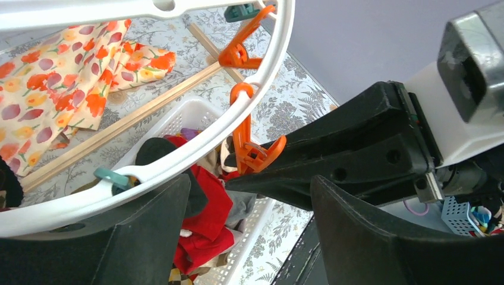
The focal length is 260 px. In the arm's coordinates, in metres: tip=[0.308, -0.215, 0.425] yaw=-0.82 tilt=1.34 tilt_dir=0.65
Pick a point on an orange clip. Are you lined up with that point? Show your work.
Orange clip: at (251, 164)
Where the gripper would land if lowered vertically: (161, 237)
Offset right in the picture ≈ 0.011 m
Offset up in the picture ≈ 0.018 m
Picture right, in the arm's axes = (cos(yaw), sin(yaw)) = (cos(-0.82), sin(-0.82)) = (0.682, -0.731)
Picture up, in the arm's axes = (-sin(yaw), cos(yaw)) = (0.731, 0.682)
Move = offset right · picture right + offset up · picture up = 0.011 · (0.682, -0.731) + 0.018 · (0.731, 0.682) = (0.021, 0.004) m
Goal = tip + move = (0.308, -0.215) + (0.021, 0.004) = (0.329, -0.211) m
Distance to move = √(0.021² + 0.004²) = 0.021 m
Lined up (within 0.02 m)? 0.021 ≥ 0.02, so no
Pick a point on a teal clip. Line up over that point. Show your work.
Teal clip: at (121, 182)
Where the gripper would land if lowered vertically: (161, 237)
Offset right in the picture ≈ -0.064 m
Offset up in the picture ≈ -0.019 m, after correcting for the viewing angle (in raw pixels, the point is above the landing spot)
Picture right, in the arm's axes = (cos(yaw), sin(yaw)) = (cos(-0.82), sin(-0.82)) = (0.682, -0.731)
Picture up, in the arm's axes = (-sin(yaw), cos(yaw)) = (0.731, 0.682)
Move = offset right · picture right + offset up · picture up = -0.064 · (0.682, -0.731) + (-0.019) · (0.731, 0.682) = (-0.058, 0.034) m
Goal = tip + move = (0.308, -0.215) + (-0.058, 0.034) = (0.250, -0.181) m
Distance to move = √((-0.058)² + 0.034²) = 0.067 m
Lined up before moving (within 0.02 m)? 0.067 ≥ 0.02, so no
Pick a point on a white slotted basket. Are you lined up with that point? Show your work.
White slotted basket: at (193, 115)
Where the gripper would land if lowered vertically: (161, 237)
Offset right in the picture ≈ 0.018 m
Offset up in the picture ≈ 0.235 m
Picture right, in the arm's axes = (cos(yaw), sin(yaw)) = (cos(-0.82), sin(-0.82)) = (0.682, -0.731)
Picture up, in the arm's axes = (-sin(yaw), cos(yaw)) = (0.731, 0.682)
Move = offset right · picture right + offset up · picture up = 0.018 · (0.682, -0.731) + 0.235 · (0.731, 0.682) = (0.184, 0.147) m
Goal = tip + move = (0.308, -0.215) + (0.184, 0.147) = (0.492, -0.068) m
Distance to move = √(0.184² + 0.147²) = 0.236 m
Lined up (within 0.02 m)? 0.236 ≥ 0.02, so no
